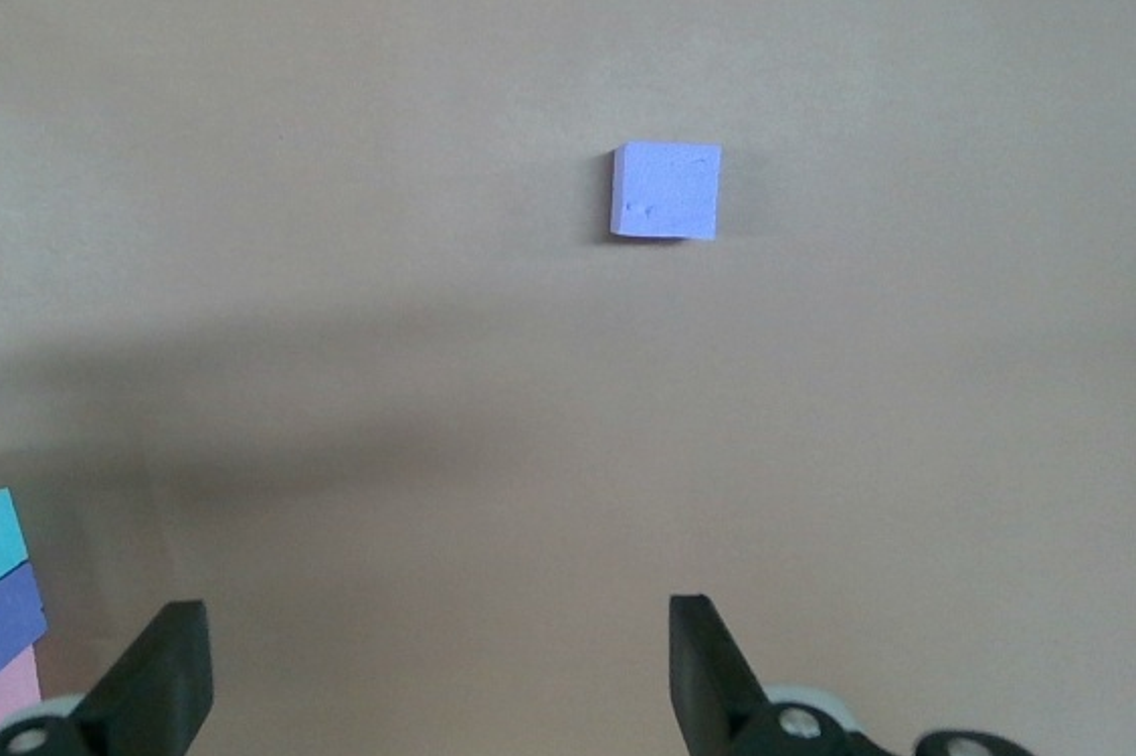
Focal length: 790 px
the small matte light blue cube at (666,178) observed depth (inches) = 19
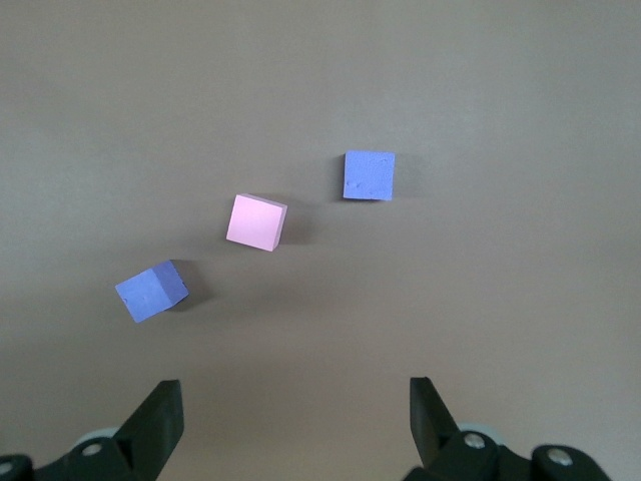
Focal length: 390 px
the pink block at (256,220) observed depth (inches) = 19
